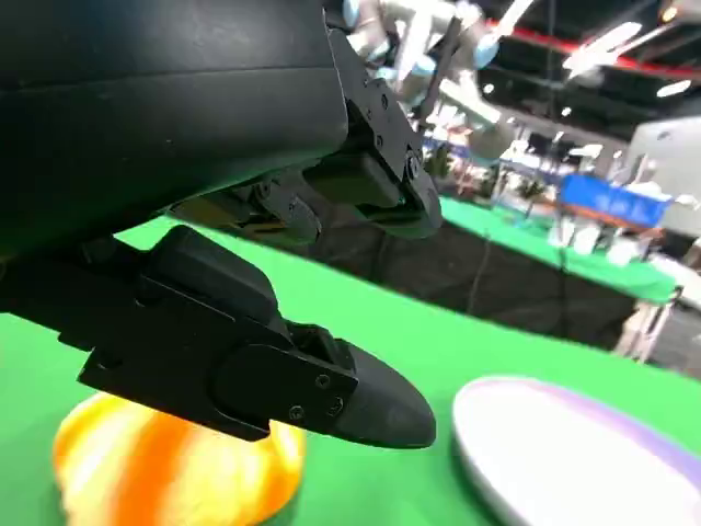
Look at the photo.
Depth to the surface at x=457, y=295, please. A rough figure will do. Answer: Its depth is about 104 centimeters.
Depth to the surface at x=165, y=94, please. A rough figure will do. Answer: Its depth is about 6 centimeters.
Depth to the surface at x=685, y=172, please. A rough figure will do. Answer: Its depth is about 128 centimeters.
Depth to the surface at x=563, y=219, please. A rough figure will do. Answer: Its depth is about 112 centimeters.
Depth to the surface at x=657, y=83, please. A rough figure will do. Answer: Its depth is about 500 centimeters.
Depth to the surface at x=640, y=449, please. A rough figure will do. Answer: Its depth is about 32 centimeters.
